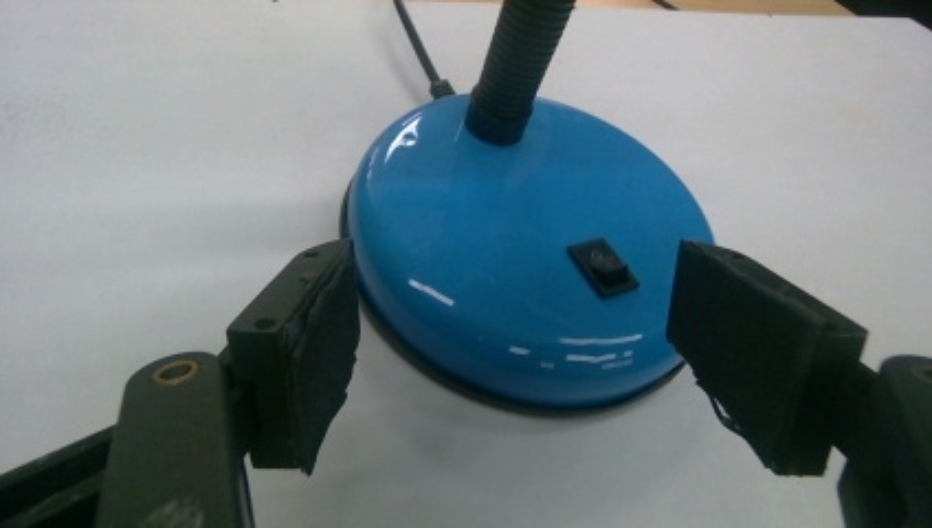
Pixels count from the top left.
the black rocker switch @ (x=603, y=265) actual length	0.020 meters.
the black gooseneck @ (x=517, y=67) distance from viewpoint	0.163 meters.
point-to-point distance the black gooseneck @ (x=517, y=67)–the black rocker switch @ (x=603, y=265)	0.073 meters.
